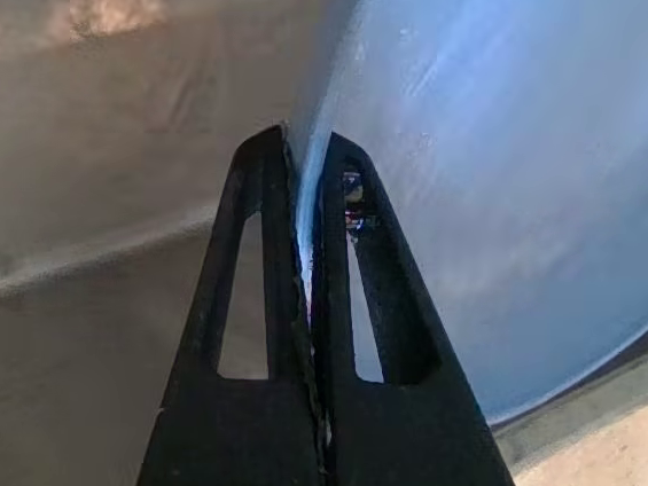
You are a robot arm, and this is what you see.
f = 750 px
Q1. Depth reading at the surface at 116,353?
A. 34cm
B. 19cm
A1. A

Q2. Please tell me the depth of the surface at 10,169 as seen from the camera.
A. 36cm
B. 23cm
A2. A

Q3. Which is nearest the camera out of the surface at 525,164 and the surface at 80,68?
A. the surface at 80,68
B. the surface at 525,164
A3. B

